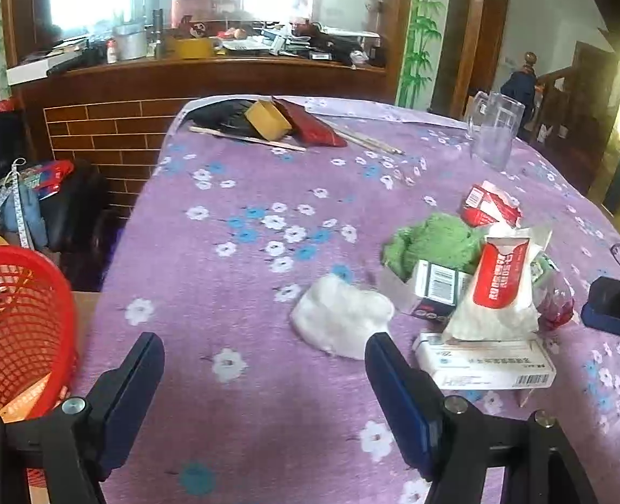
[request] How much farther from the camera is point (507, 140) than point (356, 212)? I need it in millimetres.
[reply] 189
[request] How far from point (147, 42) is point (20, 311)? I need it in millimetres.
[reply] 906
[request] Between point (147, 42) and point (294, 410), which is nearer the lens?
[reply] point (294, 410)
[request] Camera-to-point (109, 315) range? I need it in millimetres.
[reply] 218
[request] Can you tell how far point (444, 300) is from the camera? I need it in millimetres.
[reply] 243
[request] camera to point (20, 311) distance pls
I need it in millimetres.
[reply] 223
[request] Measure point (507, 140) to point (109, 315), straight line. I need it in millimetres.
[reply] 714
